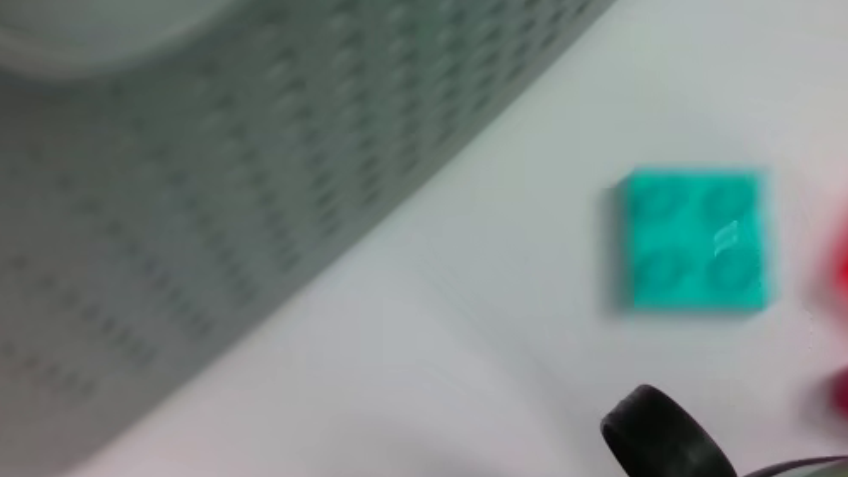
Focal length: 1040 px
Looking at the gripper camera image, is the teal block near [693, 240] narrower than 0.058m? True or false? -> true
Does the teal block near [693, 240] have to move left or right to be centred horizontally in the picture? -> left
